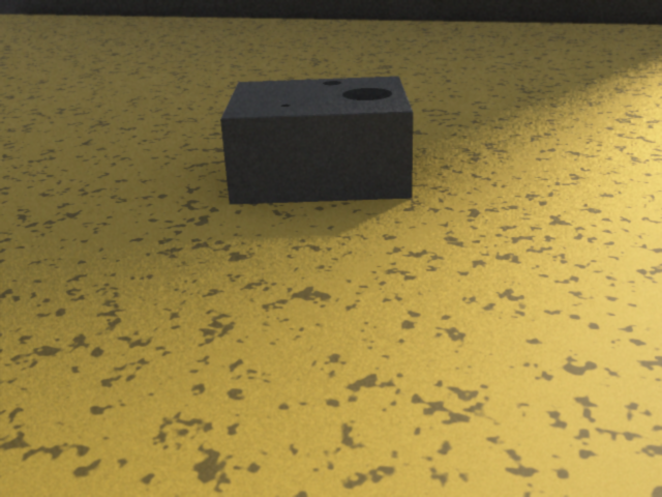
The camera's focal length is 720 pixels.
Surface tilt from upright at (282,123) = 0°
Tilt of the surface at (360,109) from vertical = 89°
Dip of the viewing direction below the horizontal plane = 26°
